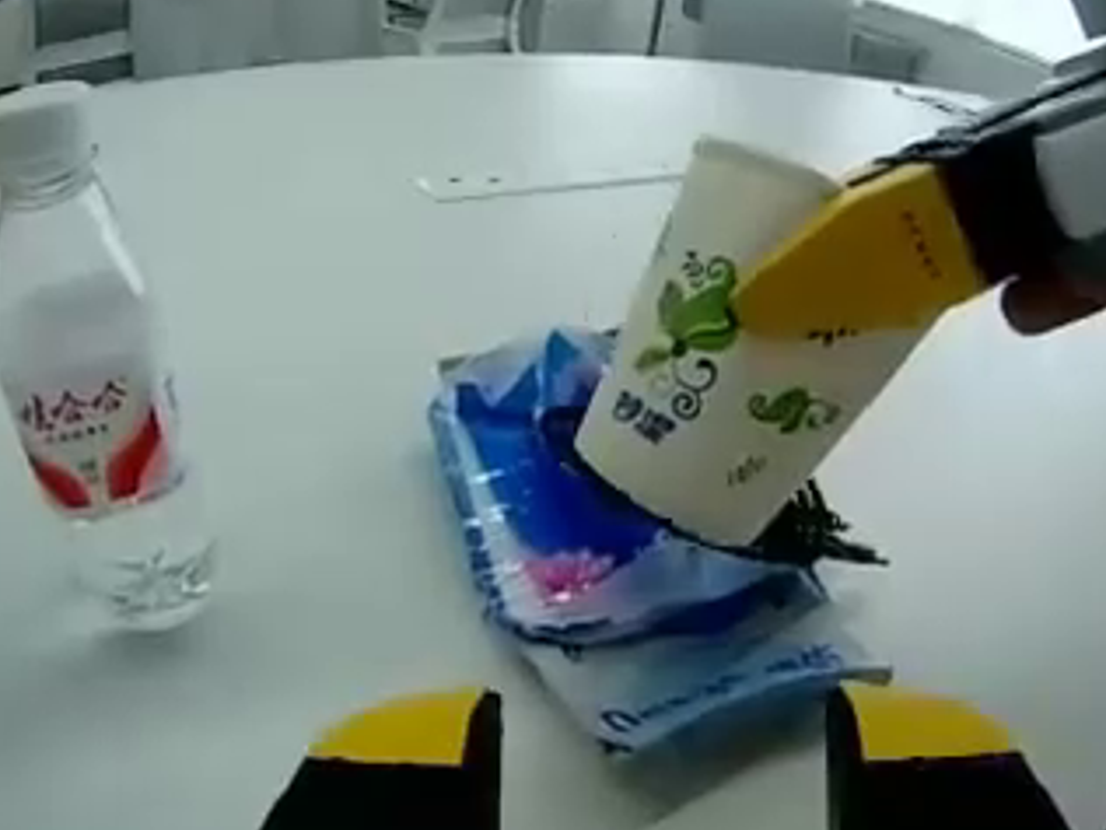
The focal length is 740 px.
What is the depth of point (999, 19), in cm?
241.3
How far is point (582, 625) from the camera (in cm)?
22.1
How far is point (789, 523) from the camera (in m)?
0.245
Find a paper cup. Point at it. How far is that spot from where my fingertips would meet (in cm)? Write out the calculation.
Where the fingertips would meet: at (651, 658), depth ~ 12.4 cm
Paper cup: at (708, 422), depth ~ 15.5 cm
Forward = object depth - fingertip depth = 15.5 - 12.4 = 3.1 cm
Right of the fingertips ~ 1.1 cm
Down from the fingertips ~ -4.0 cm
Total distance = sqrt(forward**2 + right**2 + down**2) = sqrt(3.1**2 + 1.1**2 + (-4.0)**2) = 5.2 cm
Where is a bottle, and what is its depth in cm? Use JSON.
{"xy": [71, 334], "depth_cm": 14.2}
